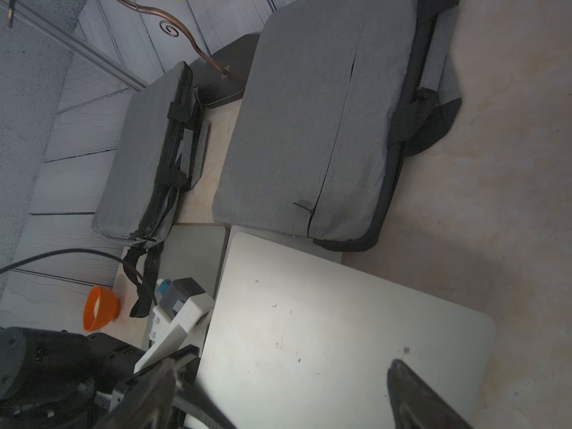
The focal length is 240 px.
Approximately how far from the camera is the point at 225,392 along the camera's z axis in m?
0.204

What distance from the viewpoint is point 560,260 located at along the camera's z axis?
0.621 ft

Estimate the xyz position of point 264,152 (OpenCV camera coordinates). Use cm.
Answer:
(-3.3, -8.5, 36.1)

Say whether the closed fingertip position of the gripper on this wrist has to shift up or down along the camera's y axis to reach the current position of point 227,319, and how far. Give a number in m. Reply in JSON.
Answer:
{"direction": "down", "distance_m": 0.035}

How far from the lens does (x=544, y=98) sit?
221mm

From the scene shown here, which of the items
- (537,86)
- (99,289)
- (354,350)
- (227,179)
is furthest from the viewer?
(99,289)

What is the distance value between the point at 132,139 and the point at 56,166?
21.0 centimetres

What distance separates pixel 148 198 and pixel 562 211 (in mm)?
573

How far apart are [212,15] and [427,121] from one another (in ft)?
1.572

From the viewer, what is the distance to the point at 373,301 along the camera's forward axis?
0.551 ft

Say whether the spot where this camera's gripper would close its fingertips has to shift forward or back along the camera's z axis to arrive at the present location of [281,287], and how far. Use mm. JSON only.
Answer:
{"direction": "forward", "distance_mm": 103}

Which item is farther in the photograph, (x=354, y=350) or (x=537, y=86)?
(x=537, y=86)

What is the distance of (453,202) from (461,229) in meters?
0.027

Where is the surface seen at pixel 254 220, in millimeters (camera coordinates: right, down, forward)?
(-44, 8, 336)

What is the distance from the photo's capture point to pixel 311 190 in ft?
0.948

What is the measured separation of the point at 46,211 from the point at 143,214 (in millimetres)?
345

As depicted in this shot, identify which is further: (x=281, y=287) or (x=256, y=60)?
(x=256, y=60)

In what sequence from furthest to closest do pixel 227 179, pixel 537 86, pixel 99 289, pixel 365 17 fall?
1. pixel 99 289
2. pixel 227 179
3. pixel 365 17
4. pixel 537 86

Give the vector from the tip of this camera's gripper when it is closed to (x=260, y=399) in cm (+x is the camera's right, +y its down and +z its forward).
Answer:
(-2.0, 8.6, 9.7)

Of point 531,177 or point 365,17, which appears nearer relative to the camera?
point 531,177

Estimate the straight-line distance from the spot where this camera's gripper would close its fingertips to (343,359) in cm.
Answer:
9.7

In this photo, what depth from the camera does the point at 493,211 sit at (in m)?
0.221

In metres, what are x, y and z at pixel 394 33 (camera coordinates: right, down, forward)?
(0.121, -0.188, 0.278)

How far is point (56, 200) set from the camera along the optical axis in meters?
0.609

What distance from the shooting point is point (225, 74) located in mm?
526

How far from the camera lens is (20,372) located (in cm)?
18.1

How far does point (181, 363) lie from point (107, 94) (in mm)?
752
